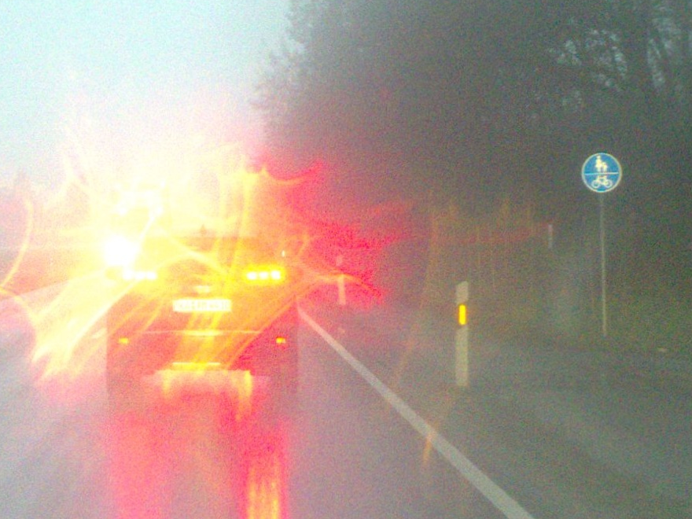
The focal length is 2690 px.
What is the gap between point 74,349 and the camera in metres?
23.3

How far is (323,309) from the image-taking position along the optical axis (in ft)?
76.8

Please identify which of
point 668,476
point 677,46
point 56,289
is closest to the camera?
point 668,476

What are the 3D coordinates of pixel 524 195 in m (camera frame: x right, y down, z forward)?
(2.74, -0.98, 41.55)

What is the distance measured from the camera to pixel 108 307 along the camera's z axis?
77.0ft

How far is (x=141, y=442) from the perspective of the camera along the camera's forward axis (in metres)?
23.4

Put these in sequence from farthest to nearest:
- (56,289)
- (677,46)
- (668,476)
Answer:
1. (677,46)
2. (56,289)
3. (668,476)

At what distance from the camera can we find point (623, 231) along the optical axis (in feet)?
136

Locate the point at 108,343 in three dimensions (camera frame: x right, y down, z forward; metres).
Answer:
(-2.06, 0.72, 23.27)

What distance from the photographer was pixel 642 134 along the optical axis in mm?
41385

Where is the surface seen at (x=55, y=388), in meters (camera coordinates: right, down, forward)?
(-2.53, 1.12, 23.37)

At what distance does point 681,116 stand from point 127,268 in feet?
63.2

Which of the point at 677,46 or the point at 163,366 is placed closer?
the point at 163,366

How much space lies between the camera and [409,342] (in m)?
27.2

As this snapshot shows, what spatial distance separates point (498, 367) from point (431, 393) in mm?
3899

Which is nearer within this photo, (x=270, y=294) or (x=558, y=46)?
(x=270, y=294)

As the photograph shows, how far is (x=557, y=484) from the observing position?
1750cm

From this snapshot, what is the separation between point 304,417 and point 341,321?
89cm

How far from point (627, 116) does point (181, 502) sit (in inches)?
765

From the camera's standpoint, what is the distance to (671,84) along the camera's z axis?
162 ft

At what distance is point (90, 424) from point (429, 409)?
294 centimetres

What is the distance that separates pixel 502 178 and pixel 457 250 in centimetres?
1427

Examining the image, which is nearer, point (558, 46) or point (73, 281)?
point (73, 281)
